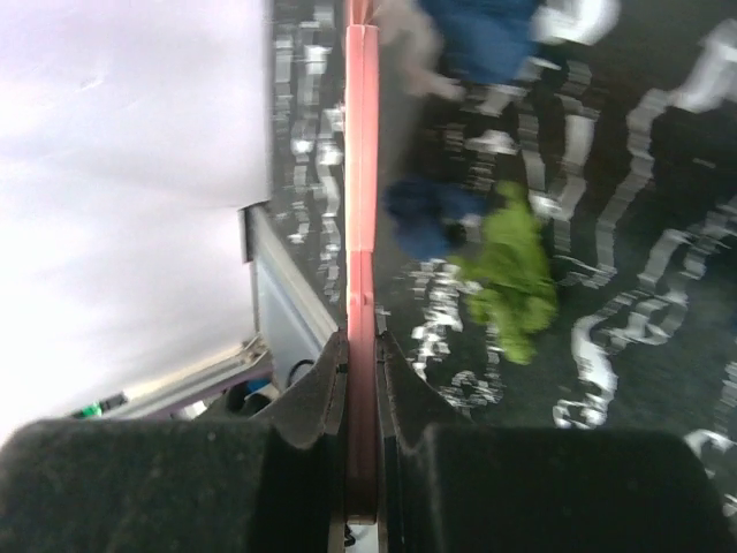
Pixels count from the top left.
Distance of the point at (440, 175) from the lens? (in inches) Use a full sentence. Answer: The z-distance from the camera to the point at (440, 175) is 9 in.
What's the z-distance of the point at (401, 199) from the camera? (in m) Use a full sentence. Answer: From where the picture was taken, the point at (401, 199) is about 0.23 m away.
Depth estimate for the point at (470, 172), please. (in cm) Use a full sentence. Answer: The camera sees the point at (470, 172) at a depth of 21 cm.
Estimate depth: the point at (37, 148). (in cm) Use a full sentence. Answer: Seen from the camera, the point at (37, 148) lies at a depth of 36 cm.
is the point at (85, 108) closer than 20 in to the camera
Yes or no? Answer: yes
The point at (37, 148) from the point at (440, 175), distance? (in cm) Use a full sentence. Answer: In the real scene, the point at (37, 148) and the point at (440, 175) are separated by 33 cm, point to point.
